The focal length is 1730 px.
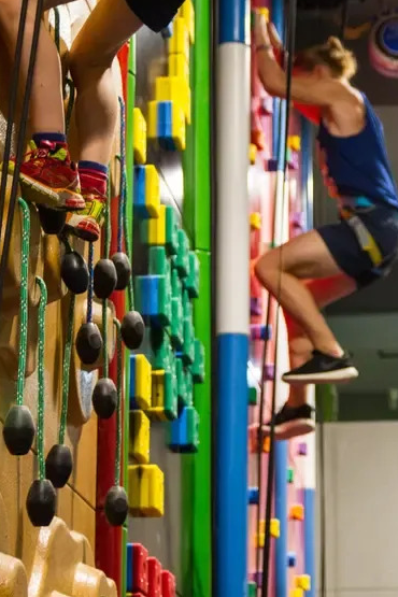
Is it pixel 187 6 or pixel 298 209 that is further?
pixel 298 209

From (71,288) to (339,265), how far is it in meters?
3.14

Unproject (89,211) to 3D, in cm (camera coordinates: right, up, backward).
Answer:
(-18, 14, -280)

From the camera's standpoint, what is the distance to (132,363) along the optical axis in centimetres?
407

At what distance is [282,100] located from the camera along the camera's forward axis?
694cm

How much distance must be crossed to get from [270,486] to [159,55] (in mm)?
1818

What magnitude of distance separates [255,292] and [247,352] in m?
0.67

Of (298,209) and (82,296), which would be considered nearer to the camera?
(82,296)

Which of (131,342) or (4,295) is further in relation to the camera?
(131,342)

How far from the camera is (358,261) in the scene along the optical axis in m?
5.79

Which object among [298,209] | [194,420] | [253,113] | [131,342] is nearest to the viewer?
[131,342]

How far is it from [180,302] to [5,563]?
7.30 ft

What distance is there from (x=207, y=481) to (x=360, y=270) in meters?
0.94

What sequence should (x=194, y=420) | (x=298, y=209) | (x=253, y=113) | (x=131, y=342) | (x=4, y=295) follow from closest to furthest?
1. (x=4, y=295)
2. (x=131, y=342)
3. (x=194, y=420)
4. (x=253, y=113)
5. (x=298, y=209)

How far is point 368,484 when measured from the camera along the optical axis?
459 inches

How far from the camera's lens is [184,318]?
4757 millimetres

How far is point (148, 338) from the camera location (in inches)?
173

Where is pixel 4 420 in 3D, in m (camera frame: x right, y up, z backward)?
(-0.29, -0.18, -2.61)

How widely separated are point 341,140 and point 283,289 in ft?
1.96

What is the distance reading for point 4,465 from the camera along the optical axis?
266cm

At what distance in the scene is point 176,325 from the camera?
15.1ft

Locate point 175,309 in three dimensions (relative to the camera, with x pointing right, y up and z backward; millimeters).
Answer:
(-61, -28, -4595)

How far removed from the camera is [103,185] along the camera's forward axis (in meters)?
2.92
